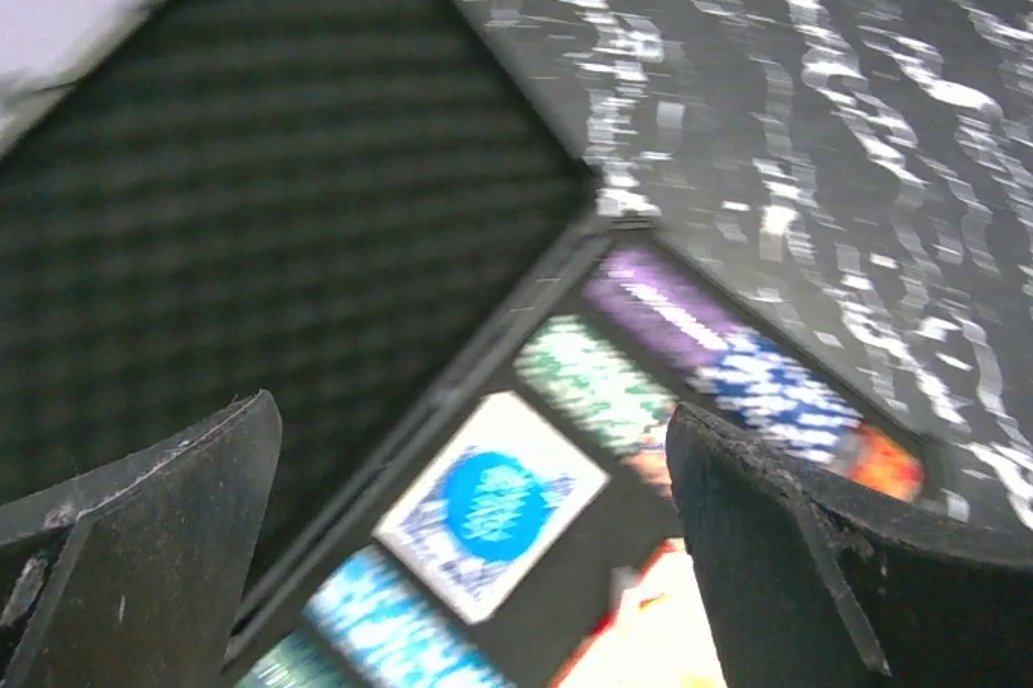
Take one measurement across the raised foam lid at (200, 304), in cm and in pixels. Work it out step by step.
Real size ≈ 20.2 cm
Edges: (33, 129), (357, 467)
Size in pixels = √((357 - 33)² + (467 - 129)²) = 468 px
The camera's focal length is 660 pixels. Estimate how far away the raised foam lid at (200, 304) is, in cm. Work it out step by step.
Depth = focal length · real size / size in pixels = 660 · 20.2 / 468 = 28.5 cm
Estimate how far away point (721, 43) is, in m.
0.420
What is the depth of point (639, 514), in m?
0.313
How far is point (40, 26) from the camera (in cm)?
38.0
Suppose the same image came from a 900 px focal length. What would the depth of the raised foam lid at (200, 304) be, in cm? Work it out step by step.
Depth = focal length · real size / size in pixels = 900 · 20.2 / 468 = 38.8 cm
